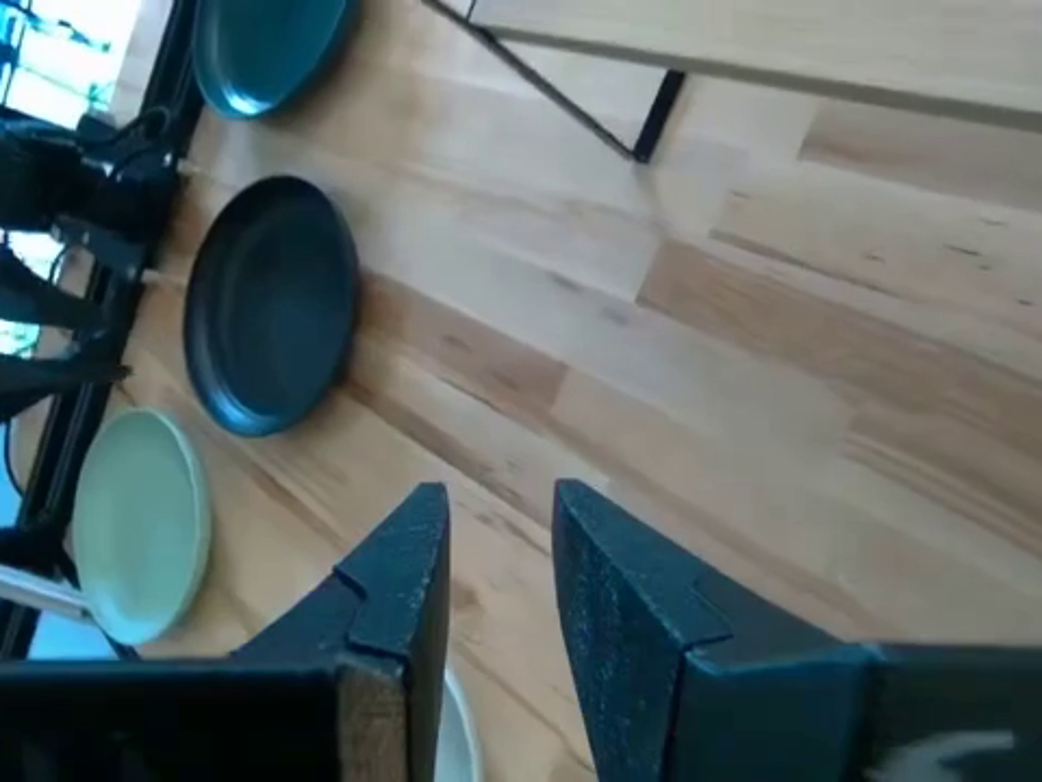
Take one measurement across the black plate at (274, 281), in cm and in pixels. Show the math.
Physical size ≈ 19.5 cm
Opposite edges: (250, 434), (292, 179)
Size in pixels = √((292 − 250)² + (434 − 179)²) = 258 px
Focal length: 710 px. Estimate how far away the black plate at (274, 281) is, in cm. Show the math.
Distance = focal length × physical size ÷ size in pixels = 710 × 19.5 ÷ 258 = 53.7 cm
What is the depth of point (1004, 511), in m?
0.275
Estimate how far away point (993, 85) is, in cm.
17.0
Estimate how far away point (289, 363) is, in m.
0.533
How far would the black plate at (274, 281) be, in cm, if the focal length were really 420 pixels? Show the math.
Distance = focal length × physical size ÷ size in pixels = 420 × 19.5 ÷ 258 = 31.7 cm
